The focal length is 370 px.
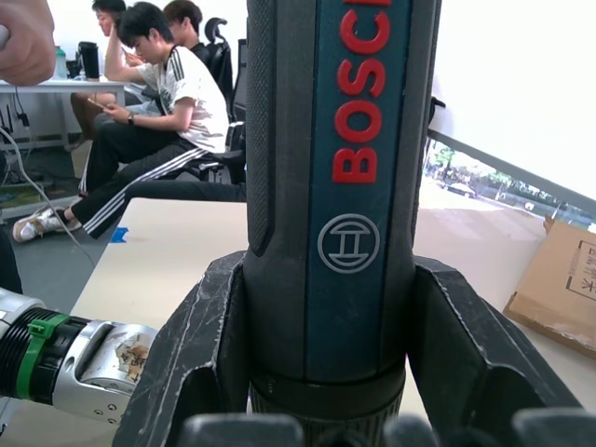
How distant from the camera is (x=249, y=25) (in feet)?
0.21

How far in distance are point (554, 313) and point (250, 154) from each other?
48.4 centimetres

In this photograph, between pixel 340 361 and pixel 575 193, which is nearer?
pixel 340 361

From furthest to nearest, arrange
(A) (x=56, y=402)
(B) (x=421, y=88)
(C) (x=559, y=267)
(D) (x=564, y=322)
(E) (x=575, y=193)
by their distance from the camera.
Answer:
(E) (x=575, y=193) > (C) (x=559, y=267) > (D) (x=564, y=322) > (A) (x=56, y=402) > (B) (x=421, y=88)

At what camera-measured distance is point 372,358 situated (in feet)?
0.25

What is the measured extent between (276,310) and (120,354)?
0.713ft

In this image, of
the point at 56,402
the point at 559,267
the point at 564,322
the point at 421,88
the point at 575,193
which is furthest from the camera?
the point at 575,193

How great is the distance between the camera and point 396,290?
2.90 inches

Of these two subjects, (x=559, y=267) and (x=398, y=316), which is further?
(x=559, y=267)

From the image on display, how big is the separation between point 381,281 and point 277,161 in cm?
3.1

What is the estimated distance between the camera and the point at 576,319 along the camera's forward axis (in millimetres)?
415

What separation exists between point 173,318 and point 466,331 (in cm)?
5.1

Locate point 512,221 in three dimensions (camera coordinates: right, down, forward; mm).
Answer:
(471, 5, 801)

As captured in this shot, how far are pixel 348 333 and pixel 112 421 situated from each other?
237 millimetres

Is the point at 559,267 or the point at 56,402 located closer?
the point at 56,402

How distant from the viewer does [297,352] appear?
0.07 metres

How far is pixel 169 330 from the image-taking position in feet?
0.21

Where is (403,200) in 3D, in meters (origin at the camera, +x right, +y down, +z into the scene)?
(0.019, -0.003, 0.067)

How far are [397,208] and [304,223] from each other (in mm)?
17

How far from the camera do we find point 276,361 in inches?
3.00

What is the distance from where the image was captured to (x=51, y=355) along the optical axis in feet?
0.75

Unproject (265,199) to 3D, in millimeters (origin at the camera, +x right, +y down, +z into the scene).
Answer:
(-6, -4, 67)

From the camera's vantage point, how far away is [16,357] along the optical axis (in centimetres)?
22.4
